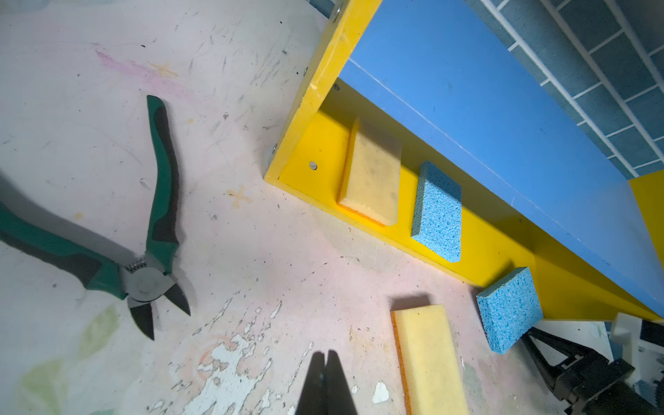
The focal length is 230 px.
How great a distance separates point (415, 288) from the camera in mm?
296

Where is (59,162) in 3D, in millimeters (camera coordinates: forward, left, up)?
(171, 194, 45)

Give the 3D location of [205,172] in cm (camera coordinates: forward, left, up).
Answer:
(21.6, 10.9, 4.7)

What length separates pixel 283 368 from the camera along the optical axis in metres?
0.201

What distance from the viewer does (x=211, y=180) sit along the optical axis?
217 millimetres

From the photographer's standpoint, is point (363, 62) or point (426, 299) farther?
point (426, 299)

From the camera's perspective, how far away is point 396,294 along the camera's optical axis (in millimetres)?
280

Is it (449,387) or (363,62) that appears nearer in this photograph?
(363,62)

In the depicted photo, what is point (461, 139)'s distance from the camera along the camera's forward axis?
0.500ft

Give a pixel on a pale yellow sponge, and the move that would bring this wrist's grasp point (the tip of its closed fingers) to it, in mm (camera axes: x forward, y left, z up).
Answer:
(427, 359), offset (154, -112, -81)

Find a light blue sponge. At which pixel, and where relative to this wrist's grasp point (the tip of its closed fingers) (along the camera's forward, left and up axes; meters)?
[436, 211], offset (0.217, -0.152, 0.069)

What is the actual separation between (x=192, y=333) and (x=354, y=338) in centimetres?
14.9

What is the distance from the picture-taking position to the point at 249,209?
22.5cm

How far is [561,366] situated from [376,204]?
312 millimetres

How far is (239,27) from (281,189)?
201 mm

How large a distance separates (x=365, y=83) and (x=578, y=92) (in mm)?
512

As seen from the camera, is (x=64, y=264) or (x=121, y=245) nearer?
(x=64, y=264)

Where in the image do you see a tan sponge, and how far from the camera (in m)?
(371, 179), 0.261 m

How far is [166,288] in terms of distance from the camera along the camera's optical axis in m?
0.167

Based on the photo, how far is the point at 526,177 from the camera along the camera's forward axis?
0.598ft
